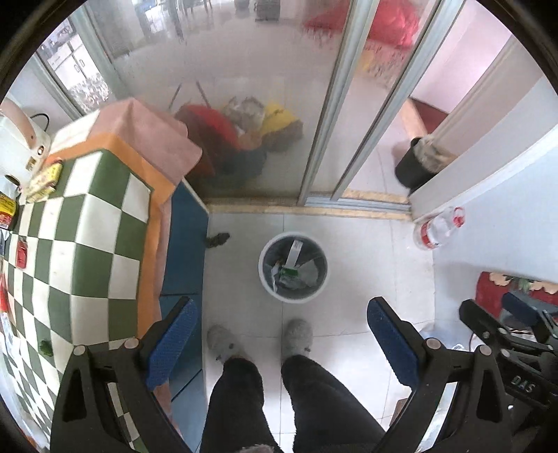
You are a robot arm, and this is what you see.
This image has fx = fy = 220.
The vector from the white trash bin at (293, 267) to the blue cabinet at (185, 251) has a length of 414 mm.
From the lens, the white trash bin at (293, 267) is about 831 mm away.
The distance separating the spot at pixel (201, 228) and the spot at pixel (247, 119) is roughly 475 mm.
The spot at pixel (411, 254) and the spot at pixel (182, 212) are 1132 mm apart.
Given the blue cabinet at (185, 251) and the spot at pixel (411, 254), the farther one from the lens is the spot at pixel (411, 254).
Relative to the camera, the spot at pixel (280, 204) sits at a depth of 1041 mm.
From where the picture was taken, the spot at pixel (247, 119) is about 513 mm away.
